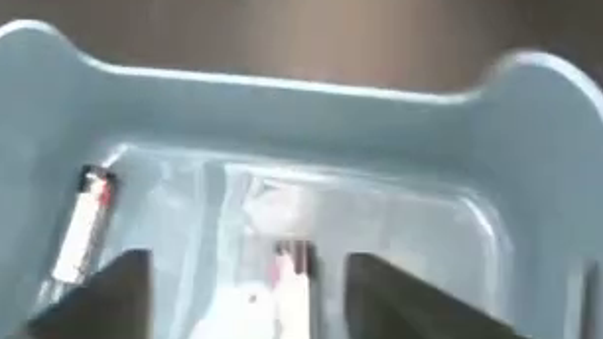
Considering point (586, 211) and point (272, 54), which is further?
point (272, 54)

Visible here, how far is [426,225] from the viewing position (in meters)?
0.25

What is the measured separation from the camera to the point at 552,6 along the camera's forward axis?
275 mm

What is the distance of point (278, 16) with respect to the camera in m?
0.29

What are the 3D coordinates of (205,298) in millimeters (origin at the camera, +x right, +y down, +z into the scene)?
(-38, 51, 249)

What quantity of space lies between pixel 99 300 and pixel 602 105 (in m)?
0.14

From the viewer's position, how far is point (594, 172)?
0.18m

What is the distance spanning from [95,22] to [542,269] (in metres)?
0.23

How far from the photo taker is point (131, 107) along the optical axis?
24.9 cm

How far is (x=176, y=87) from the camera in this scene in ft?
0.75

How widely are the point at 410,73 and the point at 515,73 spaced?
88 millimetres

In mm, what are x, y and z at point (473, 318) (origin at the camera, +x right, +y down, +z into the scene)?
(21, 19, 85)

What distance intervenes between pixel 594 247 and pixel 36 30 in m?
0.18

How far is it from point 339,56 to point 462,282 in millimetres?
106

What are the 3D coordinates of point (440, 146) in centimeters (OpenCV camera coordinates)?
(4.6, -0.8, 23.2)

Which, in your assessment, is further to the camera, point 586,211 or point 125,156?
point 125,156

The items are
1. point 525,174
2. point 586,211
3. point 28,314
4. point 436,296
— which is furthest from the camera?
point 28,314

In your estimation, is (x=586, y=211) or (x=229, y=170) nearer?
(x=586, y=211)

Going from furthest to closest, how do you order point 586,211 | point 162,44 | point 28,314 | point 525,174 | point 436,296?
point 162,44
point 28,314
point 525,174
point 586,211
point 436,296

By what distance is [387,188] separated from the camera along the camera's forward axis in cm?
25.3

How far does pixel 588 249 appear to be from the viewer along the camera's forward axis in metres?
0.18

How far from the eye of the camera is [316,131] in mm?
239

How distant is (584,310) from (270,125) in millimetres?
117
